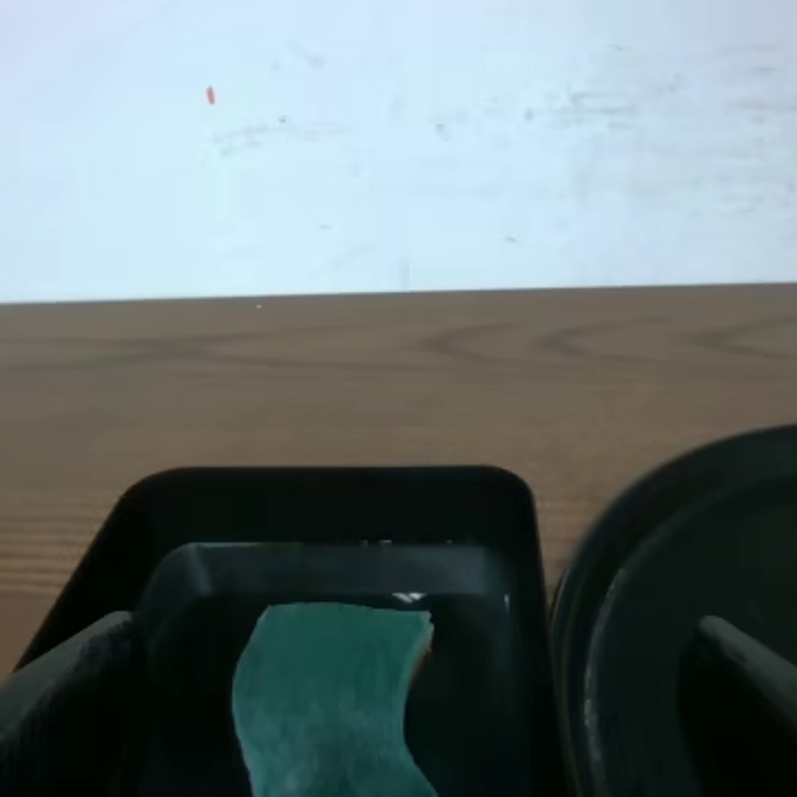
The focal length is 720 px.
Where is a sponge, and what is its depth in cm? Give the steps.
Pixel: (328, 663)
Edge pixels: (233, 700), (404, 700)
Apparent size = 404 - 233 = 171 px
True size ≈ 5.9 cm
Depth = focal length × true size / apparent size = 720 × 5.9 / 171 = 24.8 cm
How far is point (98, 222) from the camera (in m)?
0.595
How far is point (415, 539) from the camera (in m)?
0.350
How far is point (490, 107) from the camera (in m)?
0.524
